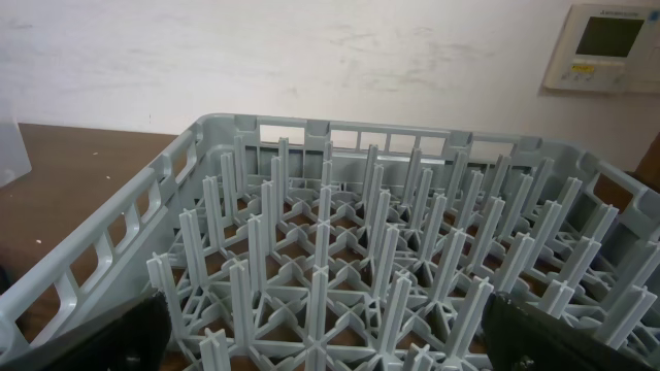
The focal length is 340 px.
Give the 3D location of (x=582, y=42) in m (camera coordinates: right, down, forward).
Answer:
(0.403, -0.225, 0.525)

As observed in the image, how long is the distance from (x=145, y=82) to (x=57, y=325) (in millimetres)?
494

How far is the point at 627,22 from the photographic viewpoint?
20.03 inches

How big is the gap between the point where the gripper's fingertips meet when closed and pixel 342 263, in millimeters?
234

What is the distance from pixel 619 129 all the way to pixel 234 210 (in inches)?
26.60

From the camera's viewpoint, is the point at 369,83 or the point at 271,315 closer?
the point at 271,315

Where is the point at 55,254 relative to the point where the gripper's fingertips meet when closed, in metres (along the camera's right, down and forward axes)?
(-0.163, 0.007, 0.105)

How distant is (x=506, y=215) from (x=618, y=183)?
0.378ft

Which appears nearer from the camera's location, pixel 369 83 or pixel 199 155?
pixel 199 155

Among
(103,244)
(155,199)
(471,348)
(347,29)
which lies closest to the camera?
(103,244)

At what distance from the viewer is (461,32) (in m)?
0.524

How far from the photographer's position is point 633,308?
0.743 ft

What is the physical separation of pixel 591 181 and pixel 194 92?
23.81 inches

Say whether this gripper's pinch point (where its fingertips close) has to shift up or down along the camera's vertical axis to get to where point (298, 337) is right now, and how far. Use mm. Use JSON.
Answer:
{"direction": "down", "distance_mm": 86}

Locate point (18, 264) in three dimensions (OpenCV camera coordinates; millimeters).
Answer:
(-302, 78, 324)

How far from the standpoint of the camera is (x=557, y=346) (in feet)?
0.218

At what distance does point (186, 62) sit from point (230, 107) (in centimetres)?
10.2

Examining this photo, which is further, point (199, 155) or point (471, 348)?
point (199, 155)

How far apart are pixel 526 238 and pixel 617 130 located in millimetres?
517

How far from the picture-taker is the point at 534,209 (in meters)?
0.452

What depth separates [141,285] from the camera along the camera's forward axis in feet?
0.926

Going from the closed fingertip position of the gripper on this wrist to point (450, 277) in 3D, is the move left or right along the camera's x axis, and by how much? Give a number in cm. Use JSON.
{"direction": "right", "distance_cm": 10.6}

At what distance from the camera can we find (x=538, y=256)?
14.61 inches

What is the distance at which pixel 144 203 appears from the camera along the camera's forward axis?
12.69 inches

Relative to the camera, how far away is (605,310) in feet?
0.991

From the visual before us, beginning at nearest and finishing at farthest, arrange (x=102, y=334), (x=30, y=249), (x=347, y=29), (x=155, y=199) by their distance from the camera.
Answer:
(x=102, y=334)
(x=155, y=199)
(x=30, y=249)
(x=347, y=29)

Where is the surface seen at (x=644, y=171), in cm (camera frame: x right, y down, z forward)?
(58.8, -2.5, 61.6)
